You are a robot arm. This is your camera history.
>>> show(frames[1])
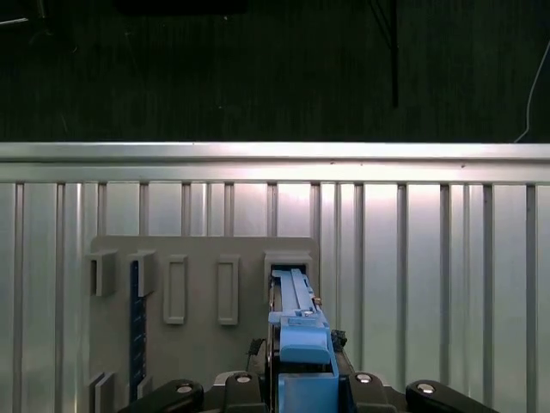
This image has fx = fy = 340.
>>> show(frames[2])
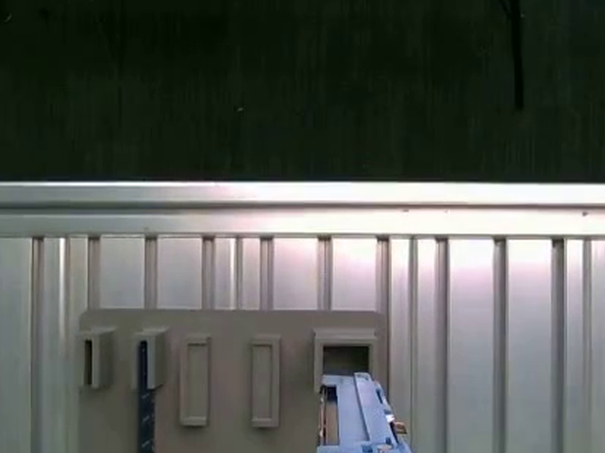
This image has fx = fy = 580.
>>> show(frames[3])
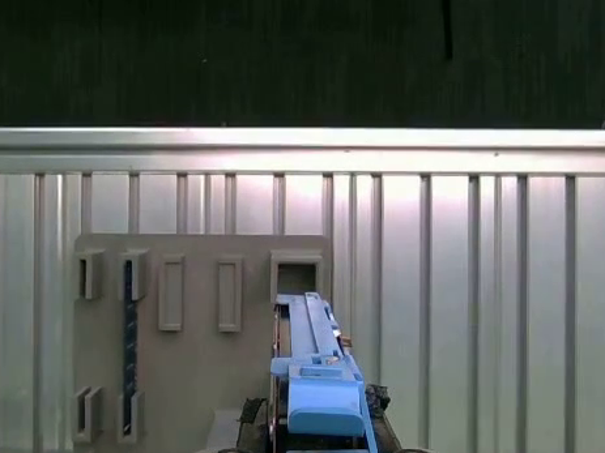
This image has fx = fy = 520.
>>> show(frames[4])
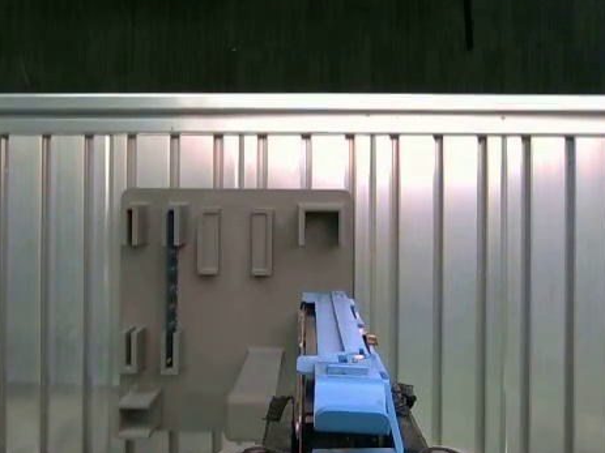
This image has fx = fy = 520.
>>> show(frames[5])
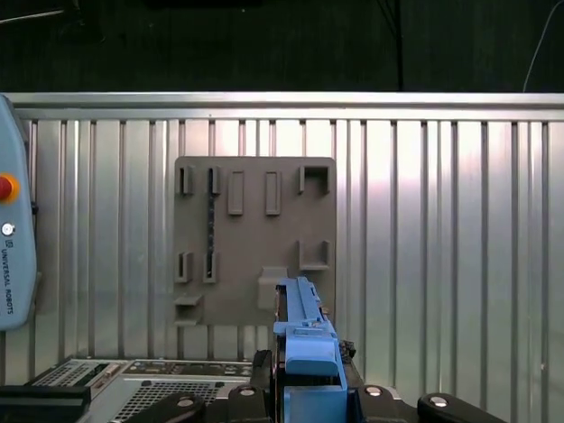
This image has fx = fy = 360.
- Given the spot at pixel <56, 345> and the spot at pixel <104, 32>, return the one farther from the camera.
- The spot at pixel <104, 32> is the more distant one.
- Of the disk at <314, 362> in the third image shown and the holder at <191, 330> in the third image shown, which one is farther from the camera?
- It would be the holder.
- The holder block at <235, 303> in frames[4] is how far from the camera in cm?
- Somewhere near 46.0 cm.
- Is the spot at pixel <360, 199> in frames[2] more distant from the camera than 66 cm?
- Nope.
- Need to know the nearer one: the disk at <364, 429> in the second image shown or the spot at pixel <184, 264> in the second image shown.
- The closer one is the disk at <364, 429> in the second image shown.
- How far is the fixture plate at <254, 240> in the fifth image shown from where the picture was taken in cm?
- Somewhere near 45.4 cm.
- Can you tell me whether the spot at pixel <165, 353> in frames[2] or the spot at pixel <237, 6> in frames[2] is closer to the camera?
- The spot at pixel <165, 353> in frames[2] is closest.
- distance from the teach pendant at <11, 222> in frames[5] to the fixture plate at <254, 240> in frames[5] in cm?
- 29.5 cm or so.
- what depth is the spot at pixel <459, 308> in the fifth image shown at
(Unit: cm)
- Roughly 46.1 cm from the viewpoint.
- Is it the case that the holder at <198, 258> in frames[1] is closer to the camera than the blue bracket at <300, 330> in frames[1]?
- Nope.
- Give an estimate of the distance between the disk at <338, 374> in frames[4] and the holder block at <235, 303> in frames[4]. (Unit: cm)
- It comes to 32.8 cm.
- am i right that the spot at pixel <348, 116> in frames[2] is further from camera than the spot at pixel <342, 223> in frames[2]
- Yep.
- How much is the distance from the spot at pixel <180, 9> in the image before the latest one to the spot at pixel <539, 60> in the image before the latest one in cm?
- 91.2 cm
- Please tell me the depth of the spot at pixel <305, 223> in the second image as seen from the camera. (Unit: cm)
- 39.6 cm or so.
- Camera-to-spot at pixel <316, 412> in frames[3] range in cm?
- Close to 12.2 cm.
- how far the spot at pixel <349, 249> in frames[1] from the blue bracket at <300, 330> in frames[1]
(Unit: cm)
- Approximately 19.1 cm.
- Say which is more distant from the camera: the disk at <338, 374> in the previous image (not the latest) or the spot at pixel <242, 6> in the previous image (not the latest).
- The spot at pixel <242, 6> in the previous image (not the latest), it's more distant.
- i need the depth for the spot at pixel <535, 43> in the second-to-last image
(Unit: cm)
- Close to 126.7 cm.
